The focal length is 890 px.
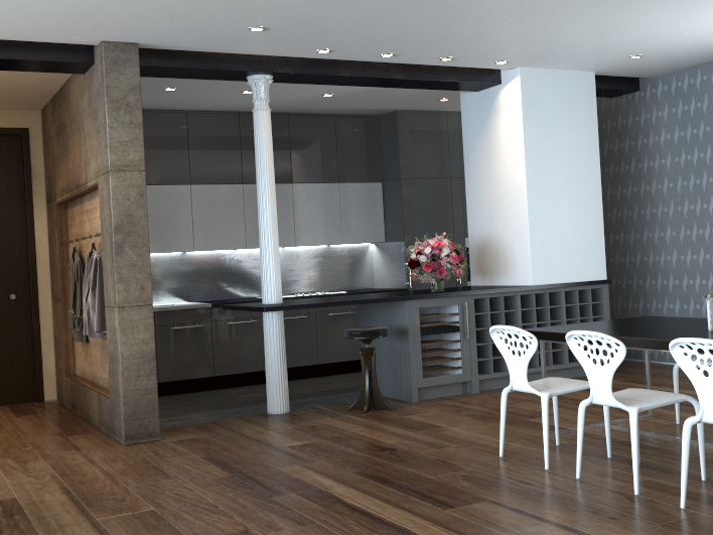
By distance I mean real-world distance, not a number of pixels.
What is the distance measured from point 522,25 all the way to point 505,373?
3183mm

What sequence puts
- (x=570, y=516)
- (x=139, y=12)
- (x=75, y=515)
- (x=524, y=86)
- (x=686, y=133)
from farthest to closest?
(x=686, y=133) > (x=524, y=86) > (x=139, y=12) > (x=75, y=515) > (x=570, y=516)

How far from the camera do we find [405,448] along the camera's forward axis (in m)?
5.96

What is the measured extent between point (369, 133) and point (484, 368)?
3.61 m

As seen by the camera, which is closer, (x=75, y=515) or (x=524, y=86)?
(x=75, y=515)

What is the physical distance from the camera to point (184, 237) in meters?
9.59

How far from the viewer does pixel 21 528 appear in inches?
180

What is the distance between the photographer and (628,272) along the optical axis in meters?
9.78

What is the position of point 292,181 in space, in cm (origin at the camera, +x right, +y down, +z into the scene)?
(-73, -98, 1020)

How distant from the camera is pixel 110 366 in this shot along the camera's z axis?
6883 mm

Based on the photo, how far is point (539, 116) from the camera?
27.8 feet

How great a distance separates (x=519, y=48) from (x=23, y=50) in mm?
4011

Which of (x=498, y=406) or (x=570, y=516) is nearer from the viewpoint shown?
(x=570, y=516)

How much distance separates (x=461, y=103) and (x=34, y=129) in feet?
14.4

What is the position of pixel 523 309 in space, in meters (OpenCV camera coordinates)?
(1.56, 0.40, 8.40)

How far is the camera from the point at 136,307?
21.8 feet

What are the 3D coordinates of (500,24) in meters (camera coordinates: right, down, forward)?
(1.09, -1.85, 6.78)

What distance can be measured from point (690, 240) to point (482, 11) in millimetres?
3923

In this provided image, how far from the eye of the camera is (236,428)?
7.04 metres

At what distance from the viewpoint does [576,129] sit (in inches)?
342

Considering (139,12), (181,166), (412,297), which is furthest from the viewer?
(181,166)

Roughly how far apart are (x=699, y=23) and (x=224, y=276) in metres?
5.62
